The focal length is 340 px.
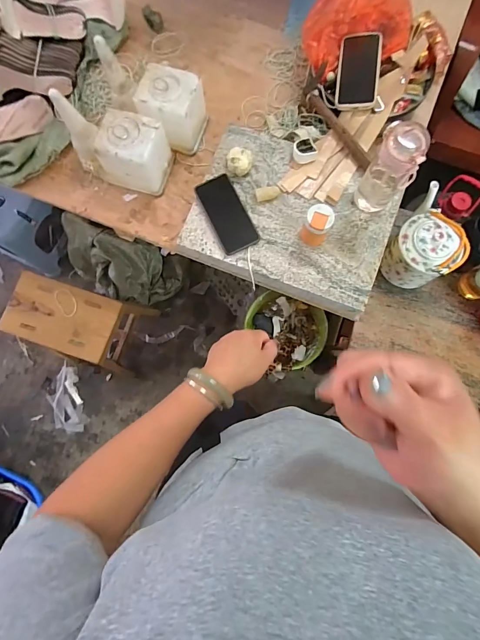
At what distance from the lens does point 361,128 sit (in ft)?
2.335

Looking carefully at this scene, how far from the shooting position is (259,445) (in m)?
0.369

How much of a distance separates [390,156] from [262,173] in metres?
0.264

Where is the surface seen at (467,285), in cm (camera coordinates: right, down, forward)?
(62.3, -9.4, 93.9)

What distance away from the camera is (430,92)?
0.791 meters

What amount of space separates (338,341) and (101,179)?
83.2 cm

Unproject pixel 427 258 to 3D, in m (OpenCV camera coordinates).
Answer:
(0.441, -0.144, 0.805)

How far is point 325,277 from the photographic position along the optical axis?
2.231ft

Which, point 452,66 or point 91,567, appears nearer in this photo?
point 91,567

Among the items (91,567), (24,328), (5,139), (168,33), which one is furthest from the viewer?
(24,328)

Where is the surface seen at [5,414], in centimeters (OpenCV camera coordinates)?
(-94.0, 37.9, 137.3)

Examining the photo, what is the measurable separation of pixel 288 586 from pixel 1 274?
5.688 ft

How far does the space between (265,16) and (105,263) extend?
92.0 cm

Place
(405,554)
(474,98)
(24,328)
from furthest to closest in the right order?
(474,98)
(24,328)
(405,554)

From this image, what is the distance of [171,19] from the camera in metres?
0.862

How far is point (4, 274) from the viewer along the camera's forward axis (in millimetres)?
1500

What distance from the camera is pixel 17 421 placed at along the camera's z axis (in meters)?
1.370

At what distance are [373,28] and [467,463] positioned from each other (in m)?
0.883

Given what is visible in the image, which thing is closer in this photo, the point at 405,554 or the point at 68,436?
the point at 405,554

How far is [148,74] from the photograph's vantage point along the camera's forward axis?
69.4cm

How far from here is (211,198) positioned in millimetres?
859

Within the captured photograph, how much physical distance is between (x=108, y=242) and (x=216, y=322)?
52.2 cm

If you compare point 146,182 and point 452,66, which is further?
point 452,66
